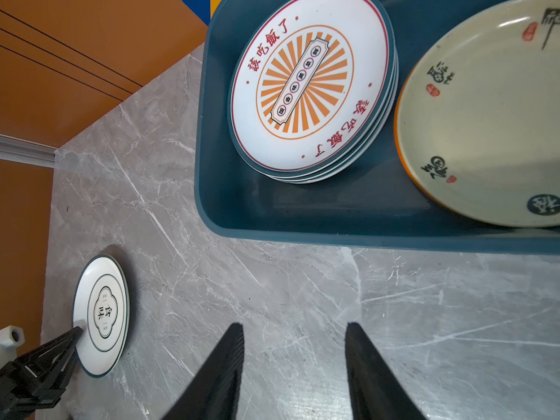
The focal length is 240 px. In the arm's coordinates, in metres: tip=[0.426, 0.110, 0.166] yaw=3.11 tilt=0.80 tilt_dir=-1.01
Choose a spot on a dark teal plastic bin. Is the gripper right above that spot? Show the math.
Dark teal plastic bin: pixel (329, 238)
Spot straight below the gripper: (372, 280)
Error right in the picture ≈ -0.012 m
Error up in the picture ≈ 0.036 m
Picture right, in the arm's axes = (cos(yaw), sin(yaw)) = (cos(3.11), sin(3.11)) = (-1.000, 0.032)
Picture up, in the arm's axes = (-sin(yaw), cos(yaw)) = (-0.032, -1.000)
Move = error right × picture right + error up × picture up = -0.012 × (-1.000, 0.032) + 0.036 × (-0.032, -1.000) = (0.011, -0.036) m
Target = tip + move = (0.426, 0.110) + (0.011, -0.036) = (0.437, 0.074) m
Length of the move = √(0.011² + (-0.036)²) = 0.038 m
Lined up (within 0.02 m)? 0.038 ≥ 0.02, so no
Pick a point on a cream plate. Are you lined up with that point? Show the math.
Cream plate: pixel (517, 110)
Spot straight below the gripper: (372, 280)
Error right in the picture ≈ 0.114 m
Error up in the picture ≈ 0.122 m
Picture right, in the arm's axes = (cos(yaw), sin(yaw)) = (cos(3.11), sin(3.11)) = (-1.000, 0.032)
Picture up, in the arm's axes = (-sin(yaw), cos(yaw)) = (-0.032, -1.000)
Move = error right × picture right + error up × picture up = 0.114 × (-1.000, 0.032) + 0.122 × (-0.032, -1.000) = (-0.118, -0.118) m
Target = tip + move = (0.426, 0.110) + (-0.118, -0.118) = (0.308, -0.008) m
Length of the move = √((-0.118)² + (-0.118)²) = 0.167 m
Lined up (within 0.02 m)? 0.167 ≥ 0.02, so no
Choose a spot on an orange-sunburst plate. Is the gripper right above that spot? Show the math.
Orange-sunburst plate: pixel (311, 81)
Spot straight below the gripper: (372, 280)
Error right in the picture ≈ -0.040 m
Error up in the picture ≈ 0.179 m
Picture right, in the arm's axes = (cos(yaw), sin(yaw)) = (cos(3.11), sin(3.11)) = (-1.000, 0.032)
Picture up, in the arm's axes = (-sin(yaw), cos(yaw)) = (-0.032, -1.000)
Move = error right × picture right + error up × picture up = -0.040 × (-1.000, 0.032) + 0.179 × (-0.032, -1.000) = (0.034, -0.180) m
Target = tip + move = (0.426, 0.110) + (0.034, -0.180) = (0.460, -0.070) m
Length of the move = √(0.034² + (-0.180)²) = 0.183 m
Lined up (within 0.02 m)? 0.183 ≥ 0.02, so no
